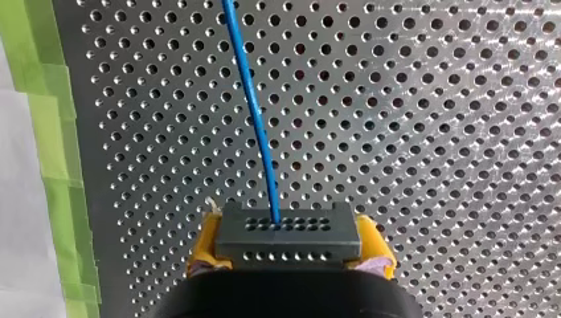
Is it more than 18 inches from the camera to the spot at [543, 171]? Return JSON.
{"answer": false}

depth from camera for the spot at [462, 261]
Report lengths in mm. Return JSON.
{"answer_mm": 383}

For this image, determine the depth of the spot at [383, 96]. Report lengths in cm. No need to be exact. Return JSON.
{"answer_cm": 32}

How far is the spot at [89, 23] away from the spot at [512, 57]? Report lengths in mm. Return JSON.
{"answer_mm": 328}

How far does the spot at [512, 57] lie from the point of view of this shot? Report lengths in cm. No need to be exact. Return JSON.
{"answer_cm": 30}

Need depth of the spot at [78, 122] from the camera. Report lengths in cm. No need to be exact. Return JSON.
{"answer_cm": 35}

